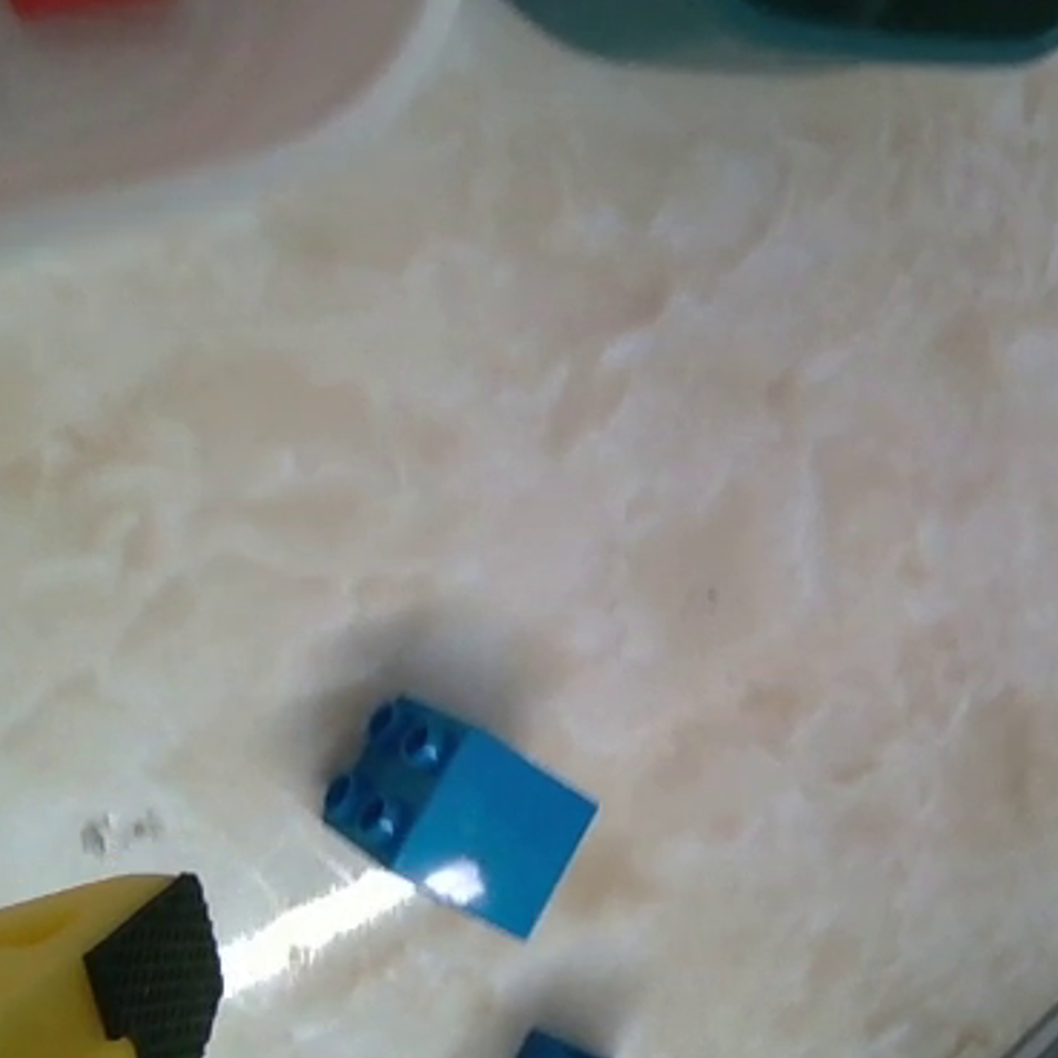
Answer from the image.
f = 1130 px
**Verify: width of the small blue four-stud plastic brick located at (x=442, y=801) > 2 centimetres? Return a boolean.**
True

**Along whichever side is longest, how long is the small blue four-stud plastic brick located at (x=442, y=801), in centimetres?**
4.8

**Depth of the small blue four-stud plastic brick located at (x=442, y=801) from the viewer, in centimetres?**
21.6

